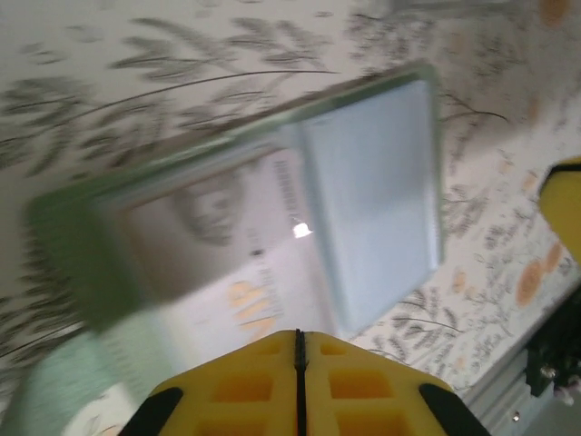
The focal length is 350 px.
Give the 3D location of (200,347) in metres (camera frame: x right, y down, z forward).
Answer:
(-0.033, 0.046, 0.125)

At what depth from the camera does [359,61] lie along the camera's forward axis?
0.445 feet

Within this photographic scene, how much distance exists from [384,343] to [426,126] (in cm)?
11.3

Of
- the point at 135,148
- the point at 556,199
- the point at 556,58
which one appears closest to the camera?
the point at 135,148

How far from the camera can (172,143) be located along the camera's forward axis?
10.5 centimetres

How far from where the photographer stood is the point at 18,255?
9.0 centimetres

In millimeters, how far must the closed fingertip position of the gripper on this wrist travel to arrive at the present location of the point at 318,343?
14

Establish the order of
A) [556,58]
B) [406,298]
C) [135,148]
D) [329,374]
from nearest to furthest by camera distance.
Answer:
[329,374], [135,148], [406,298], [556,58]

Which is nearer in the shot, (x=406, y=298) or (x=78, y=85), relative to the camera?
(x=78, y=85)

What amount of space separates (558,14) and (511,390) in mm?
298

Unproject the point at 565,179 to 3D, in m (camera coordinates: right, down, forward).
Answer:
(0.094, -0.014, 0.121)

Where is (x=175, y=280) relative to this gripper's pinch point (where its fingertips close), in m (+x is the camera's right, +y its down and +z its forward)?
(-0.040, -0.014, 0.021)

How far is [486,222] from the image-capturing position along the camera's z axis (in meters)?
0.219

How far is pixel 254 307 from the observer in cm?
13.2

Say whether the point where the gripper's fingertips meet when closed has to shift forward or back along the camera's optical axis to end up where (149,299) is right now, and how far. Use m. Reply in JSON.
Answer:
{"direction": "forward", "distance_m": 0.017}

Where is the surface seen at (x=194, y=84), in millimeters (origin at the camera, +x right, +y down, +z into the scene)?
(-29, -40, 104)

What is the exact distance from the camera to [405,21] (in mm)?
144

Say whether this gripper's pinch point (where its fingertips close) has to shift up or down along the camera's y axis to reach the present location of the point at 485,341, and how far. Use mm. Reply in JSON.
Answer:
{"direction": "down", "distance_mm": 56}

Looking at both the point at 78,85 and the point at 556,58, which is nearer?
the point at 78,85

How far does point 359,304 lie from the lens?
169 millimetres

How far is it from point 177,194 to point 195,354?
0.058 m

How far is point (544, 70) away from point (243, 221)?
8.50 inches

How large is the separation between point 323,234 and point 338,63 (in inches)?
2.58

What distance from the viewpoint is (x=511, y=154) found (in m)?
0.217

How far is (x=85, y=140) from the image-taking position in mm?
92

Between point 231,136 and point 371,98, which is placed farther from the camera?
point 371,98

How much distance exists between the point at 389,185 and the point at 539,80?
0.140 metres
